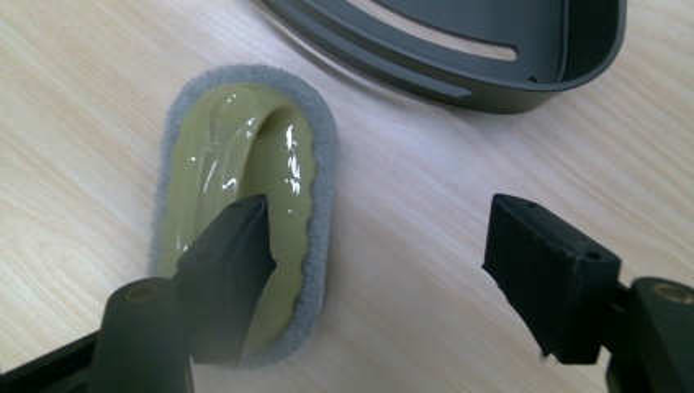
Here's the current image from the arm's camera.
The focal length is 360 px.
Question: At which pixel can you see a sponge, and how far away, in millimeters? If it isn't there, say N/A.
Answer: (290,184), 151 mm

